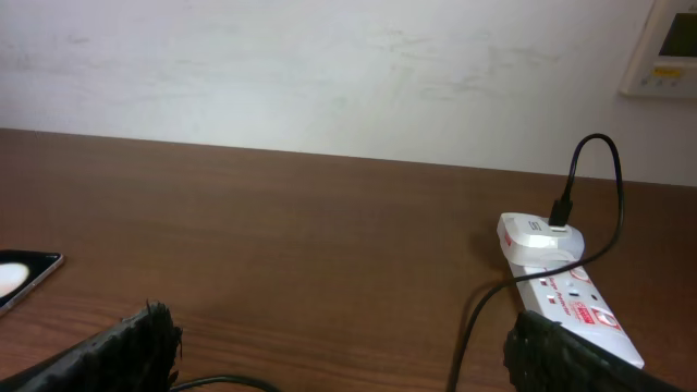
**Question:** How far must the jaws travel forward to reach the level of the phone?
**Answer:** 21.3cm.

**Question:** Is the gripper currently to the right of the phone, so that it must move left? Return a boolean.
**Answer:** True

